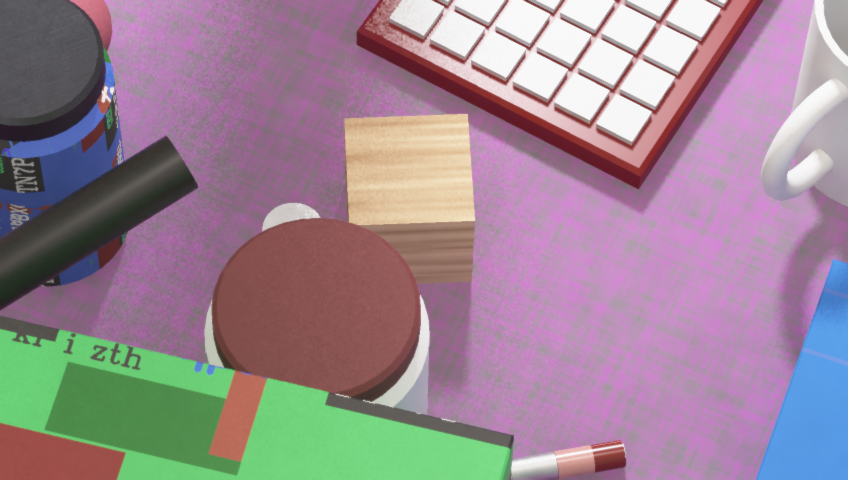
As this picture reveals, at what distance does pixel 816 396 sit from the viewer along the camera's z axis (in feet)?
4.08

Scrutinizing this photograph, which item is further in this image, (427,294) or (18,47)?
(427,294)

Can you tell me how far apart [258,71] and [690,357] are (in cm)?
21.2

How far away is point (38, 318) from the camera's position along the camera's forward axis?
128.4 centimetres

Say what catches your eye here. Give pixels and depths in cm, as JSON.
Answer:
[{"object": "block", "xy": [414, 190], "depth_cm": 125.9}, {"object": "battery", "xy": [570, 462], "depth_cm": 124.5}]

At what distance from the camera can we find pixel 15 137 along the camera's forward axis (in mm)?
1193

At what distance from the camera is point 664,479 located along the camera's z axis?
4.113ft

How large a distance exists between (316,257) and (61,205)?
9.2 centimetres

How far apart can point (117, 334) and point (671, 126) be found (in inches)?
9.15

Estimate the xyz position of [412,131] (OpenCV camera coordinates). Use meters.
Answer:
(-0.004, -0.041, 1.272)

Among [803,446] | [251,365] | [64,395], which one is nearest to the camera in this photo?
[64,395]

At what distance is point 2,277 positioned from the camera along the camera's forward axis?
116.7 centimetres

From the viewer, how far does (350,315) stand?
1157 mm

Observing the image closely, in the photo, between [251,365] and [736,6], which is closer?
[251,365]

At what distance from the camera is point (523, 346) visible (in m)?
1.28

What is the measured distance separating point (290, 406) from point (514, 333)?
259mm

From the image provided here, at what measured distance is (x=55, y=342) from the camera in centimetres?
104.6

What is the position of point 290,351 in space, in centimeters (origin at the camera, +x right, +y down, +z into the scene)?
(-4.6, 3.8, 115.0)
